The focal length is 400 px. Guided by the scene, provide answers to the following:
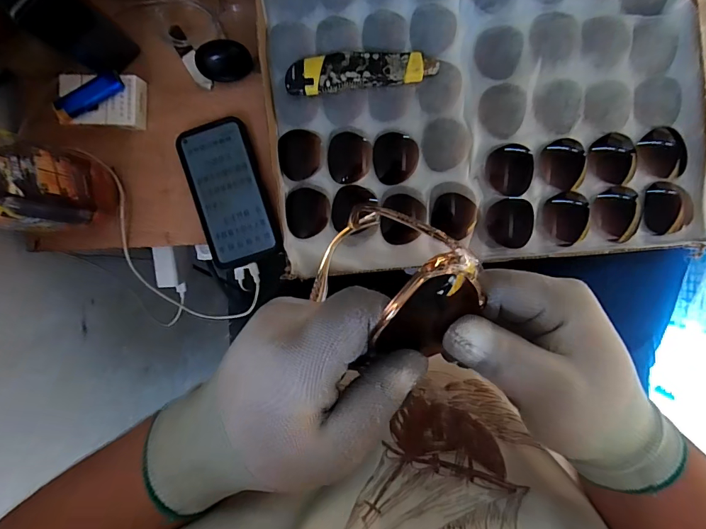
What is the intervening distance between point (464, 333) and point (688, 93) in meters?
0.417

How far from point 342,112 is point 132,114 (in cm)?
24.3

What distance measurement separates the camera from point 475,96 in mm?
426

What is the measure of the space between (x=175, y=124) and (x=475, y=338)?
44.8cm

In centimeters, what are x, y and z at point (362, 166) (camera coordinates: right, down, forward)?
(1.2, -11.9, 47.7)

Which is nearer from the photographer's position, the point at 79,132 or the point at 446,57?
the point at 446,57

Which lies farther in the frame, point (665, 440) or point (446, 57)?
point (446, 57)

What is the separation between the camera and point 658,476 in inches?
7.78

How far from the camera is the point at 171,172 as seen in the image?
0.481 meters

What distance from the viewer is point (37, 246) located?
506 millimetres

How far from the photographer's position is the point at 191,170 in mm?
471

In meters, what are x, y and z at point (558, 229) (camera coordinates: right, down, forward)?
(0.238, -0.040, 0.451)

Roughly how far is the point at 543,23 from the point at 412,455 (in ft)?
1.458

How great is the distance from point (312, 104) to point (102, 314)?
48.0 centimetres

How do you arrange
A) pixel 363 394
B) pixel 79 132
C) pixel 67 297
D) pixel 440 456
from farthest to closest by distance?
pixel 67 297 > pixel 79 132 > pixel 440 456 > pixel 363 394

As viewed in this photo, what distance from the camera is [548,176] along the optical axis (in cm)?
45.2

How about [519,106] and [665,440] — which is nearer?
[665,440]

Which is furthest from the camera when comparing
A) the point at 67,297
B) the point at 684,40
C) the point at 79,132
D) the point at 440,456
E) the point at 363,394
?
the point at 67,297

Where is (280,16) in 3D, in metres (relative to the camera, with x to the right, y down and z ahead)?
(-0.078, -0.270, 0.431)

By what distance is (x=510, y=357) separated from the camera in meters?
0.184

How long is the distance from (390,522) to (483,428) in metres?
0.088

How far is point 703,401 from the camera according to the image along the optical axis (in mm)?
579

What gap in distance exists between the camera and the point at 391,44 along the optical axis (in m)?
0.426
